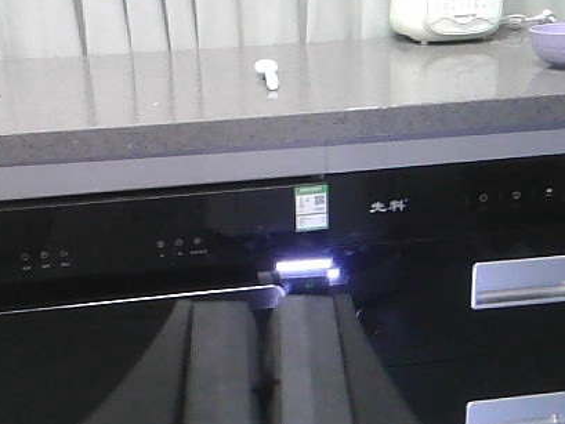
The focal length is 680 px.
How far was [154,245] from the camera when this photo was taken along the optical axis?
2.991 ft

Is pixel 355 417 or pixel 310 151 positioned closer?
pixel 355 417

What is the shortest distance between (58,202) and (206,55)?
578 mm

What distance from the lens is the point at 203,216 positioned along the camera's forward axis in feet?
2.98

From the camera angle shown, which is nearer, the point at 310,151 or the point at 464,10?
the point at 310,151

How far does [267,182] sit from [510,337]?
0.45 meters

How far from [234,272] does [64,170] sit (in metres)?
0.27

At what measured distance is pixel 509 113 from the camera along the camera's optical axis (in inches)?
35.69

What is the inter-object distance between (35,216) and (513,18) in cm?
109.9

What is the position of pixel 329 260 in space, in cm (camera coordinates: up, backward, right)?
(-6.8, -96.1, 6.5)

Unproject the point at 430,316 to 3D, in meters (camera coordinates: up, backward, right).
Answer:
(-0.153, -1.019, 0.215)

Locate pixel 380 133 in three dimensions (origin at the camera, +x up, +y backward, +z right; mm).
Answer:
(104, -897, 129)

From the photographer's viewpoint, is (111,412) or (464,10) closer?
(111,412)

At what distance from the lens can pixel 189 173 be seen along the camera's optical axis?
0.89 metres

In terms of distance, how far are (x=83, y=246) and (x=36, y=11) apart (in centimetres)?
71.4

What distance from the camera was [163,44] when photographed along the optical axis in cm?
143.4

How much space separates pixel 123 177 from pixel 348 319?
0.80 m

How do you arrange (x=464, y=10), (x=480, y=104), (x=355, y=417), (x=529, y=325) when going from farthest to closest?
(x=464, y=10) → (x=529, y=325) → (x=480, y=104) → (x=355, y=417)

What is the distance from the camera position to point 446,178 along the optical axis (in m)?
0.94

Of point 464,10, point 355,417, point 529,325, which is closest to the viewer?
point 355,417

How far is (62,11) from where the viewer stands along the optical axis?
54.69 inches

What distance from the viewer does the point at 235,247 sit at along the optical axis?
0.93 metres

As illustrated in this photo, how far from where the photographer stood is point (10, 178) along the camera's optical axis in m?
0.86
